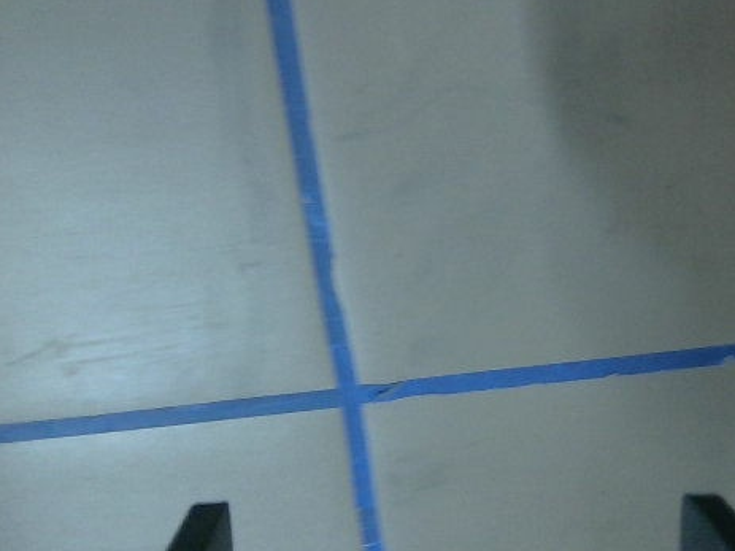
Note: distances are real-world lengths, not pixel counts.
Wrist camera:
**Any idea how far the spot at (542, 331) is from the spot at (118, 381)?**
19 centimetres

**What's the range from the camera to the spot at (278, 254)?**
32 centimetres

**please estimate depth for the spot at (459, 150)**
30 centimetres

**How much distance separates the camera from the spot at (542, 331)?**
33 centimetres

